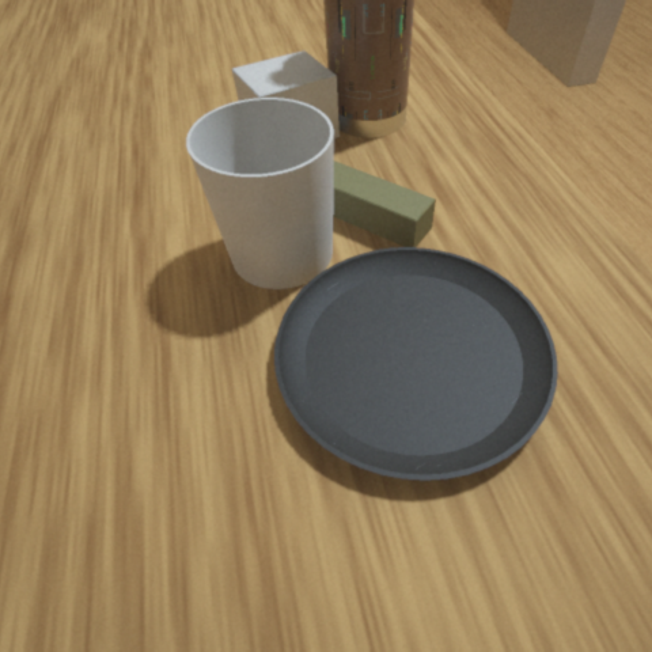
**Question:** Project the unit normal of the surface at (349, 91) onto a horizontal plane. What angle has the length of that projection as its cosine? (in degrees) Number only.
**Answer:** 0

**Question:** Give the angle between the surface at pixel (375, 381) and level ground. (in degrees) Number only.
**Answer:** 0

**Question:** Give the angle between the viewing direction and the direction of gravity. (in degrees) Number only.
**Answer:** 38

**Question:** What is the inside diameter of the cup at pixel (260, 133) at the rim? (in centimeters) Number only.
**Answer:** 7

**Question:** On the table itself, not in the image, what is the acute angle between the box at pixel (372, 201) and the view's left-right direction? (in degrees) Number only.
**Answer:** 35

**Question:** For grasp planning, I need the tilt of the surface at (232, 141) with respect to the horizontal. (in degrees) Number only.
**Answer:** 87

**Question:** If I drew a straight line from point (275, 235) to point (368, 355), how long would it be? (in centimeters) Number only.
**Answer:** 8

